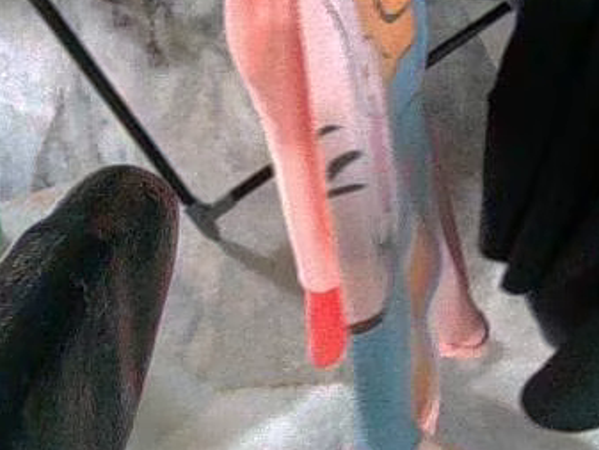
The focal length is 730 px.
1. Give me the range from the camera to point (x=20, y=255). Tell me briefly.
Maybe 7.3 centimeters.
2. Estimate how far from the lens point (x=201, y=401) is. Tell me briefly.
Roughly 79.6 centimeters from the viewpoint.
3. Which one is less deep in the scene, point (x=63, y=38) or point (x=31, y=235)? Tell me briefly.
It's point (x=31, y=235).
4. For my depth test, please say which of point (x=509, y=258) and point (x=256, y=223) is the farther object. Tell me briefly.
Point (x=256, y=223) is further.
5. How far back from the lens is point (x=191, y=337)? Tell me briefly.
I'd estimate 82.7 centimeters.
